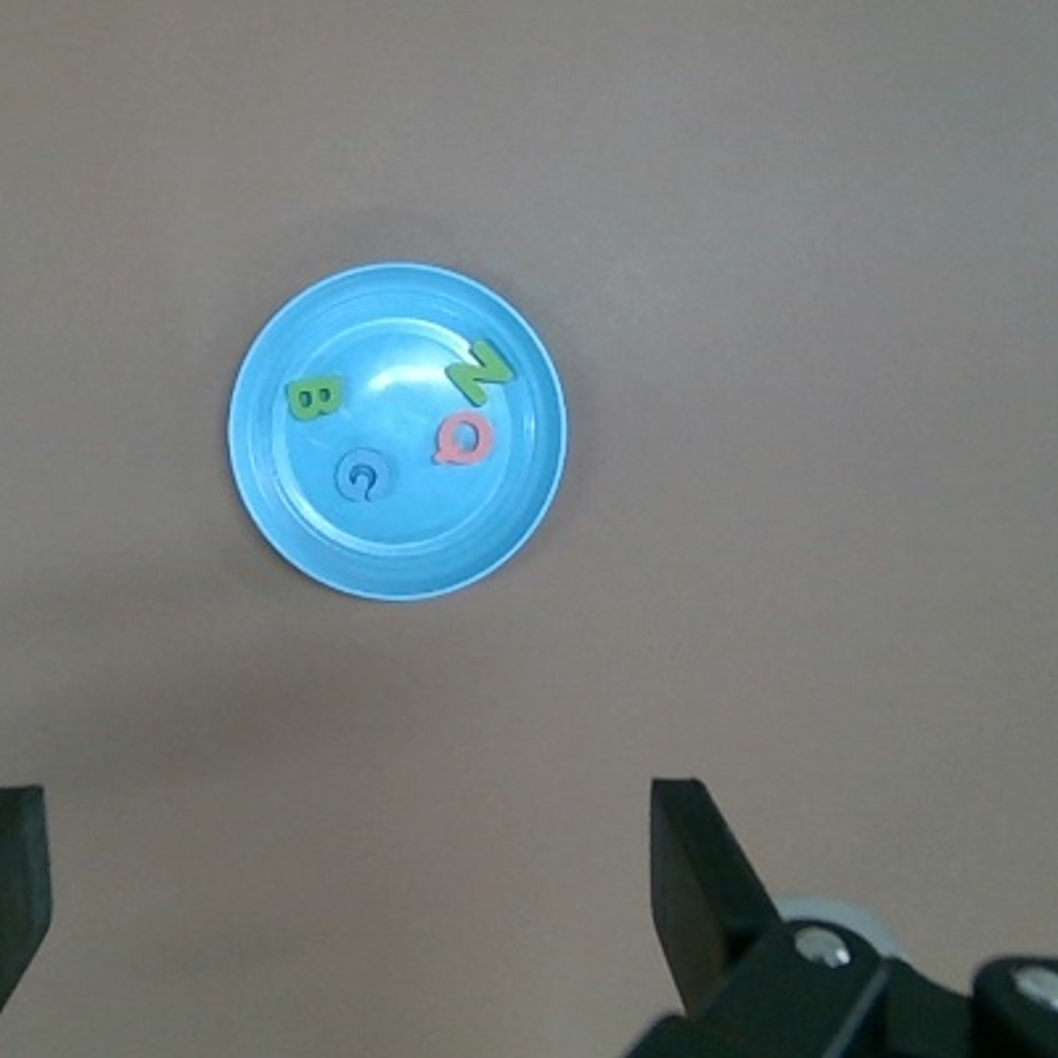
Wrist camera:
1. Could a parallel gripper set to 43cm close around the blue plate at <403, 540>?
yes
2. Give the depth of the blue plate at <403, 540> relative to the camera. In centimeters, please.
62.0cm
